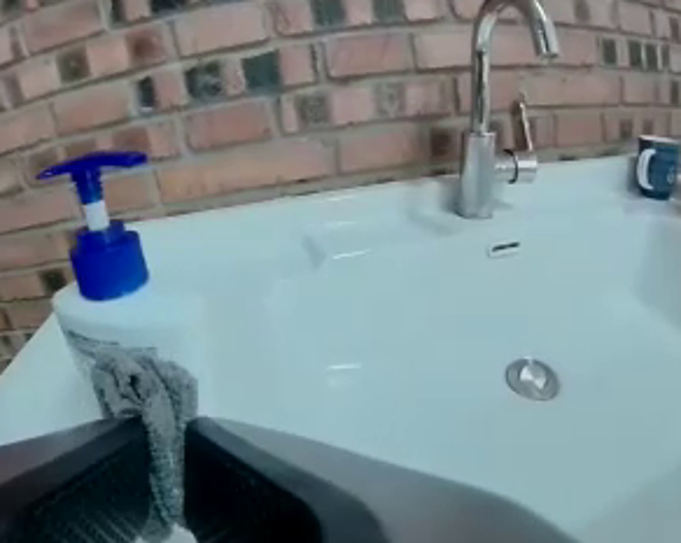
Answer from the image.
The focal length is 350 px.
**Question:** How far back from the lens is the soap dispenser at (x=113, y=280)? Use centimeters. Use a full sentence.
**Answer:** The soap dispenser at (x=113, y=280) is at a depth of 10.9 cm.

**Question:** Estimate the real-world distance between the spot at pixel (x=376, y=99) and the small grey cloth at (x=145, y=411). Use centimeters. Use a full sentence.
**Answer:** distance from the spot at pixel (x=376, y=99) to the small grey cloth at (x=145, y=411) is roughly 46.2 cm

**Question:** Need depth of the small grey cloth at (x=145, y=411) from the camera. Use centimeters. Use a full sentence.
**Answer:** Measured from the camera, the small grey cloth at (x=145, y=411) is 9.2 cm away.

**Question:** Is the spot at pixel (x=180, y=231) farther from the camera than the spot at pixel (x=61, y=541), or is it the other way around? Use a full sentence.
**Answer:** Looking at the spot at pixel (x=180, y=231) and the spot at pixel (x=61, y=541), the one further back is the spot at pixel (x=180, y=231).

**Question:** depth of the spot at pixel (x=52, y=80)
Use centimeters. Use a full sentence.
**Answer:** In camera coordinates, the spot at pixel (x=52, y=80) has a depth of 30.6 cm.

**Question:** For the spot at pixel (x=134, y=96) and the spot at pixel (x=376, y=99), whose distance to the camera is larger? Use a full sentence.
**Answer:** Of the spot at pixel (x=134, y=96) and the spot at pixel (x=376, y=99), the camera is farther from the spot at pixel (x=376, y=99).

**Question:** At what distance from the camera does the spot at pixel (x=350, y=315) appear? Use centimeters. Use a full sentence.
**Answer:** The spot at pixel (x=350, y=315) is at a depth of 35.4 cm.

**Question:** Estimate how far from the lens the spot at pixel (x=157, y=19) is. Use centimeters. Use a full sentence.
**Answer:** From the viewpoint of this photo, the spot at pixel (x=157, y=19) is 32.8 cm away.

